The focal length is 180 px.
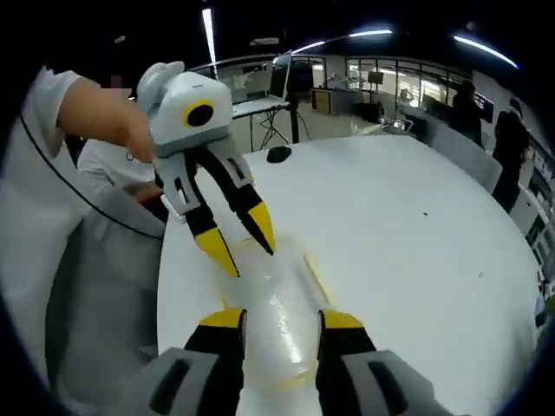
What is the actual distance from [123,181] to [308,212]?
2.610 ft

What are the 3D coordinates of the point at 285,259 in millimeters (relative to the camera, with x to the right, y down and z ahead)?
(12, 63, 294)

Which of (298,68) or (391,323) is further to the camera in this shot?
(298,68)

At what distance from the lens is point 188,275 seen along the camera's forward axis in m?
0.283

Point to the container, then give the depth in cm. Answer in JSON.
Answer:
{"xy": [278, 291], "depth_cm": 25.4}

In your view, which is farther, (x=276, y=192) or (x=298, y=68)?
(x=298, y=68)

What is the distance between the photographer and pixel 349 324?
0.083 metres

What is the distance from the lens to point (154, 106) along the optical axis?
0.103 meters

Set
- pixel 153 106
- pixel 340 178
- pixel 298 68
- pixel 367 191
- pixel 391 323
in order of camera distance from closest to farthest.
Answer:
pixel 153 106
pixel 391 323
pixel 367 191
pixel 340 178
pixel 298 68

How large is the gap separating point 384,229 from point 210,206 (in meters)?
0.389

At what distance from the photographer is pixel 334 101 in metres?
3.670

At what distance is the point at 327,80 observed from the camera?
3.942m

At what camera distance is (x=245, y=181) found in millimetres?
174

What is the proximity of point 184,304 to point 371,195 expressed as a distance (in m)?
0.450

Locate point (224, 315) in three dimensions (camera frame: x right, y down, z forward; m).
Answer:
(-0.032, 0.056, 0.094)

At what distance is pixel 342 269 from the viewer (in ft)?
0.886

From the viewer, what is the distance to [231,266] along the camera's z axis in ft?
0.508

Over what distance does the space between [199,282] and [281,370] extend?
0.189 m
